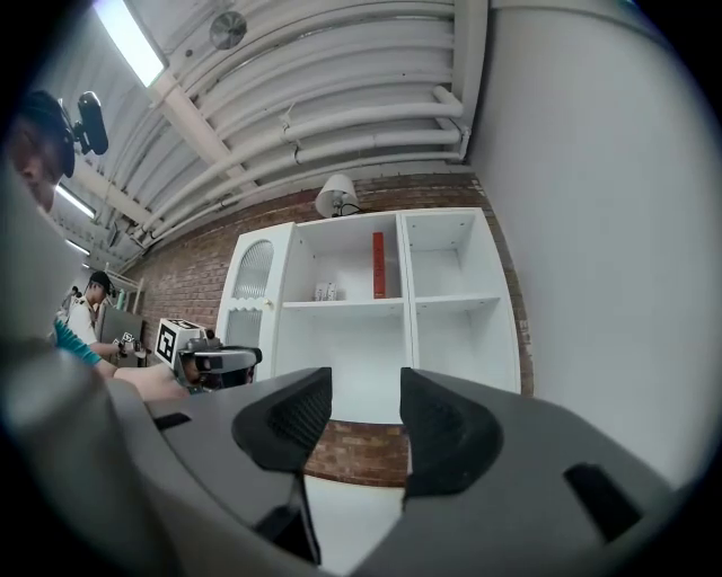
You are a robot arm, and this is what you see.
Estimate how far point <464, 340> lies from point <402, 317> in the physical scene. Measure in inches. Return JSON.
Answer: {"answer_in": 12.2}
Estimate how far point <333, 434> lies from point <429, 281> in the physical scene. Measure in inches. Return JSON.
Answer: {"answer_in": 32.4}
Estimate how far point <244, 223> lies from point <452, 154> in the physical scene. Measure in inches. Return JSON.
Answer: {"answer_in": 63.0}
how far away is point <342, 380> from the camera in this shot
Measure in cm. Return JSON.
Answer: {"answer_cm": 64.4}
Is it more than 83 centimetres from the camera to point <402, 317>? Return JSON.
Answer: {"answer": false}
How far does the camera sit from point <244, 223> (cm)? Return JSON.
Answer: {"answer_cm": 118.5}
